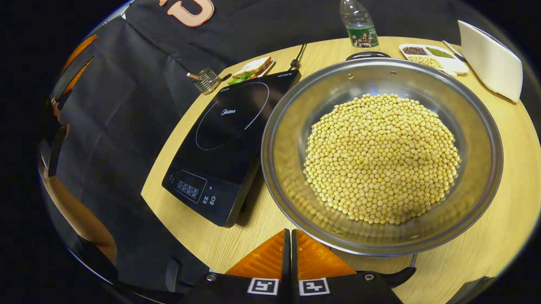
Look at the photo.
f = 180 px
| camera depth of the spot at (360, 248) | 0.094 m. |
| straight-line distance the spot at (278, 117) to the spot at (175, 145) | 0.431 m. |
| farthest of the spot at (245, 98) and the spot at (175, 145) | The spot at (175, 145). |
